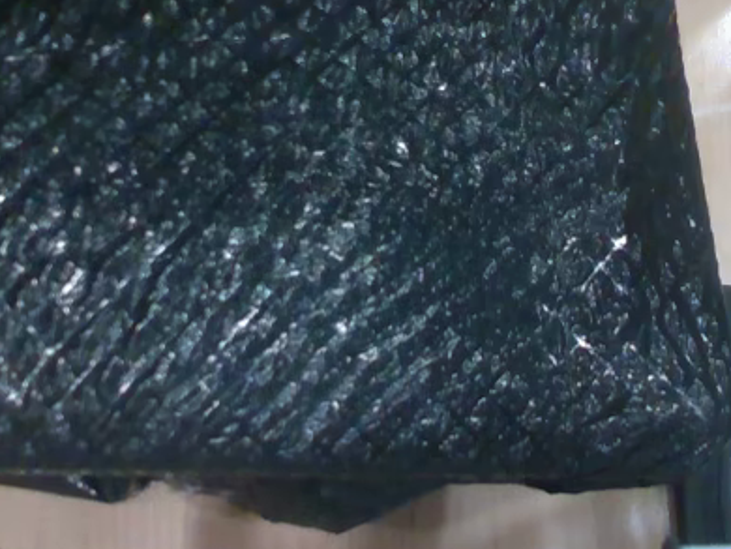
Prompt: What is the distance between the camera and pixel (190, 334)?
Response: 26.2 cm.

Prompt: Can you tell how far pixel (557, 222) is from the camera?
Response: 28.3 cm.

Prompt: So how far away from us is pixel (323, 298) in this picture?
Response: 26.9 cm.

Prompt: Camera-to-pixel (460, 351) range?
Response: 26.9 cm.

